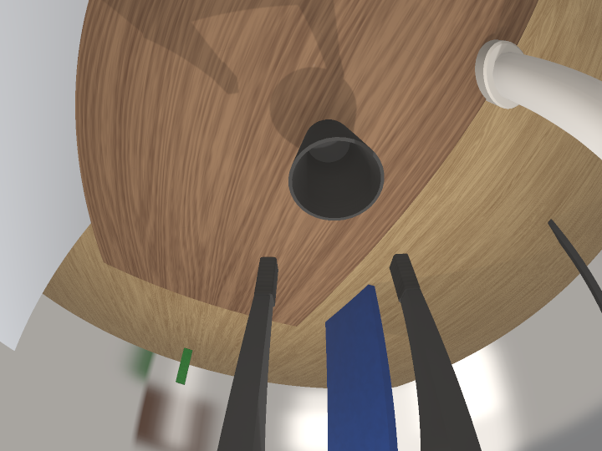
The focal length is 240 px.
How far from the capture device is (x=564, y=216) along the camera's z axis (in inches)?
40.88

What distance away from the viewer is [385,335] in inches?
82.43

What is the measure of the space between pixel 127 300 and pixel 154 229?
2.30 meters

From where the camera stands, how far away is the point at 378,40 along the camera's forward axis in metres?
0.18

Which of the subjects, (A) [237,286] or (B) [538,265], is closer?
(A) [237,286]

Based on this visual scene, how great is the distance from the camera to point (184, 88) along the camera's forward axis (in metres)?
0.22

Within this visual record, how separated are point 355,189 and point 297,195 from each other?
6.3 centimetres

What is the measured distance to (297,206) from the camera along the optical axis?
32.6 centimetres

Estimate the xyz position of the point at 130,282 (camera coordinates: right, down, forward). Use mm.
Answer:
(-1489, 501, 1643)

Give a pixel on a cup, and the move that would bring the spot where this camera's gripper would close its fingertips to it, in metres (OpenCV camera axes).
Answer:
(334,173), offset (0.018, -0.081, 0.123)

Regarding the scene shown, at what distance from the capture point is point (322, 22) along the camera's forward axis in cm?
17.3

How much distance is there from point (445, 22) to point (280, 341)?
2488 millimetres

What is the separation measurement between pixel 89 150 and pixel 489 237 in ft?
6.05

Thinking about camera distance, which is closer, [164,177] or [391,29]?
[391,29]

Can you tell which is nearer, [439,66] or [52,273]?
[439,66]

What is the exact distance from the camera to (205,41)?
182mm

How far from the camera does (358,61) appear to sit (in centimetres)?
19.9

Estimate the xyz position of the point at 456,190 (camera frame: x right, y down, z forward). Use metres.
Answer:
(0.774, -0.177, 0.990)
